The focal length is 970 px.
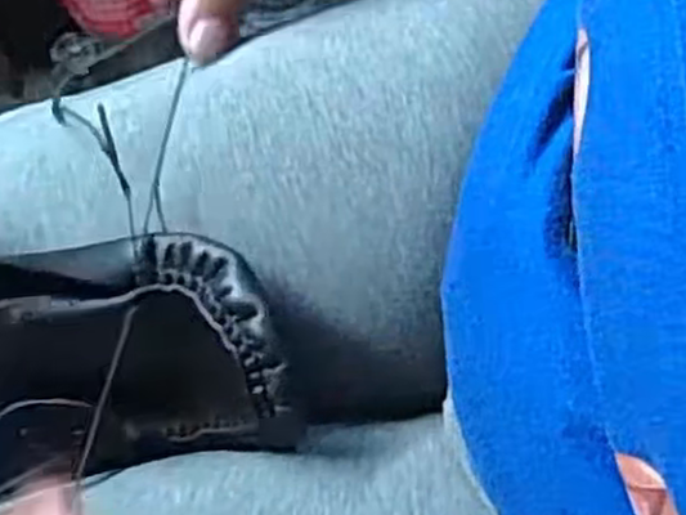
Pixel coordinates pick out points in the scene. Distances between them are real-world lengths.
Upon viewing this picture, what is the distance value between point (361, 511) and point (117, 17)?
17.34 inches

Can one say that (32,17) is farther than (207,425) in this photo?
Yes

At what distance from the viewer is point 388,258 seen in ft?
1.058

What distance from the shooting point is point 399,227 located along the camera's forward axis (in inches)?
12.61

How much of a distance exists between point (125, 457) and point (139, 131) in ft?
0.383

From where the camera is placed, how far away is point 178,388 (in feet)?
1.117

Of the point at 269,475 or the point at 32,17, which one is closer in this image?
the point at 269,475

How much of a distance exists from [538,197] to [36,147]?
17.7 cm

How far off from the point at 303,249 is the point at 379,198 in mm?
30

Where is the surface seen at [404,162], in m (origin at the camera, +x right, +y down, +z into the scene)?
(0.020, -0.031, 0.318)

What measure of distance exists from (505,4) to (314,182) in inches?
3.55

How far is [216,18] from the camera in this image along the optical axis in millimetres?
347

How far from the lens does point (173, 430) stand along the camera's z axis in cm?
34.3

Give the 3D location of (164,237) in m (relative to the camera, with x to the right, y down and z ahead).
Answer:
(-0.058, -0.006, 0.316)

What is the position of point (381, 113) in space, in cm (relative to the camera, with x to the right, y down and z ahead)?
(1.3, -4.7, 32.0)

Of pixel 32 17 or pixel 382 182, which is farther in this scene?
pixel 32 17

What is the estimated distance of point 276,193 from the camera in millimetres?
319

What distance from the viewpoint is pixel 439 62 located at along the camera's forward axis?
32.4 centimetres

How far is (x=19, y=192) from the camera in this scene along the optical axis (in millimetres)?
330

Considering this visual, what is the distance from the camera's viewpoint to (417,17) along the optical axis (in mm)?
335

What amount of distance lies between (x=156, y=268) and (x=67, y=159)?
0.184 ft
